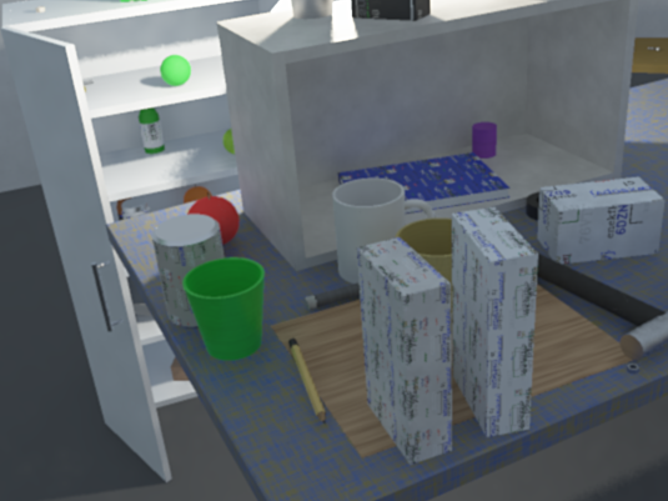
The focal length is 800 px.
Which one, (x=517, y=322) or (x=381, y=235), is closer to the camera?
(x=517, y=322)

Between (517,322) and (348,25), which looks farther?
(348,25)

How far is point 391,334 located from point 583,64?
679 mm

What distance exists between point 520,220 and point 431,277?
1.589 ft

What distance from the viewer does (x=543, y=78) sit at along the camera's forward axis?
1236mm

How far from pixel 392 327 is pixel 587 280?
12.90 inches

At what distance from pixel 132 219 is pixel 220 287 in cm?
36.1

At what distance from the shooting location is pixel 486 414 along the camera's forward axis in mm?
688

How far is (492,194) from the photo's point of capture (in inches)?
43.02

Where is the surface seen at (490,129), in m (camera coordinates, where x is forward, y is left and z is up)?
(1.209, -0.236, 0.183)

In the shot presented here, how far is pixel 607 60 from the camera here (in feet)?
3.61

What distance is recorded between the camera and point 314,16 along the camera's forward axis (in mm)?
1005

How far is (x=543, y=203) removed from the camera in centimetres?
97.5

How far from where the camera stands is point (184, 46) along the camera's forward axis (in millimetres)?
1902

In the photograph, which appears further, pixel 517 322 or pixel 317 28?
pixel 317 28

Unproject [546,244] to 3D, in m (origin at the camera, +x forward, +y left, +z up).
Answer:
(0.983, -0.260, 0.008)

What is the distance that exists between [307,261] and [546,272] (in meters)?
0.28

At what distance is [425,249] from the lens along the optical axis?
2.910 feet

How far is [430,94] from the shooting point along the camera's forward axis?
47.73 inches

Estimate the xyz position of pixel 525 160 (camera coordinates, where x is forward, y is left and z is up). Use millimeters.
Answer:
(1211, -289, 136)

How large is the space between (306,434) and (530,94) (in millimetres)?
773
